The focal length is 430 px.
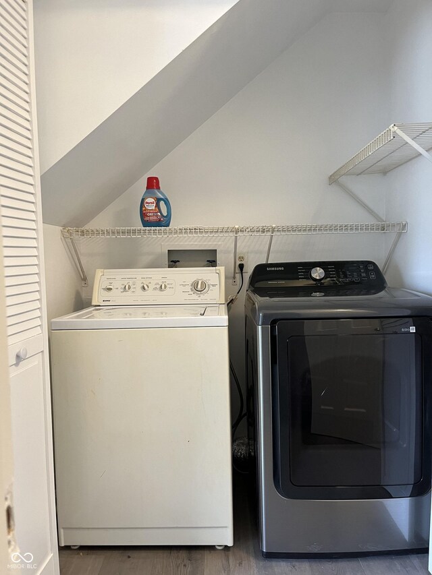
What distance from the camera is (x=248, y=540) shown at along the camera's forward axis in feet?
5.45

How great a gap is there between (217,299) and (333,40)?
4.72 ft

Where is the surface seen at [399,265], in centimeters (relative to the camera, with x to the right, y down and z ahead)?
(87, -10, 204)

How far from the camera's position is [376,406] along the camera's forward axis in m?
1.49

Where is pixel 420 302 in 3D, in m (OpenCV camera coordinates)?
(0.69, 0.05, 1.47)

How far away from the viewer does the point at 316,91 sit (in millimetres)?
2176

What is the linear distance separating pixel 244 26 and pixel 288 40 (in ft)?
1.90

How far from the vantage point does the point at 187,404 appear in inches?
60.4

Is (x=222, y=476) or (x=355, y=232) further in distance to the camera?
(x=355, y=232)

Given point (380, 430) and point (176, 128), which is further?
point (176, 128)

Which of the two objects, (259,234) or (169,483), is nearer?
(169,483)

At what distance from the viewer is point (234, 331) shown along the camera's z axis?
2.24 metres

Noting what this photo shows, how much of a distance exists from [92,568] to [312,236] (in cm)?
171

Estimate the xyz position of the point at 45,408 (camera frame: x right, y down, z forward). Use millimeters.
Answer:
(-524, 371, 1329)

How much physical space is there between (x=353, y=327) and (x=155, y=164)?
1302 mm

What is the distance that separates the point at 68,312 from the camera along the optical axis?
2.03m

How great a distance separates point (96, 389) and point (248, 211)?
117cm

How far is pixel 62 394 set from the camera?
1.55 meters

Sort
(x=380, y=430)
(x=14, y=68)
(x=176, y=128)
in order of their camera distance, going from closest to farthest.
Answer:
(x=14, y=68), (x=380, y=430), (x=176, y=128)

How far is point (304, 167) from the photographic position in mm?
2203

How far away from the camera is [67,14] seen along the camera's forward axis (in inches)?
56.6

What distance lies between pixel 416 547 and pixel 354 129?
1.84 metres

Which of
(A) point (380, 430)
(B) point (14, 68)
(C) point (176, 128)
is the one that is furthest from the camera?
(C) point (176, 128)
